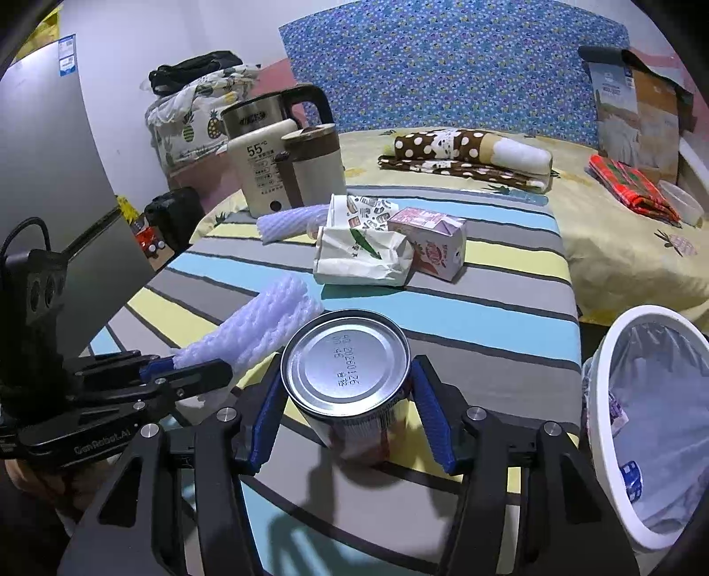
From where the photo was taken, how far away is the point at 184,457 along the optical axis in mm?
62

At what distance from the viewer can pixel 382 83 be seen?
109.4 cm

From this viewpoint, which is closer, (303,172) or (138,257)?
(303,172)

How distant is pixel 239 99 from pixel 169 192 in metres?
0.560

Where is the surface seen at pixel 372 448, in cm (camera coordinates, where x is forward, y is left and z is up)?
(11.6, -1.3, -7.5)

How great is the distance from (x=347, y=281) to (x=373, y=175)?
58.6cm

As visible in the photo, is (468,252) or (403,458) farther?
(468,252)

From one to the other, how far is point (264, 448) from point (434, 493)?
108mm

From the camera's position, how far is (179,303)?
1.038 feet

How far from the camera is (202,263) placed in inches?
15.27

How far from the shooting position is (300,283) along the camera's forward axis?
0.188 metres

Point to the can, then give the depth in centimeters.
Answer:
(345, 363), 10.7 centimeters

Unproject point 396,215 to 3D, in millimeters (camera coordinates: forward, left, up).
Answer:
(256, -49, 76)

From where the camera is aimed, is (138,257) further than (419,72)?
No

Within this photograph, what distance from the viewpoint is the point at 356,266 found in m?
0.244

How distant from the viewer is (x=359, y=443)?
11.0 cm

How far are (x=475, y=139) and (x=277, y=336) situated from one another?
715 mm

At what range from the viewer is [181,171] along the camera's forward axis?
103.2 cm
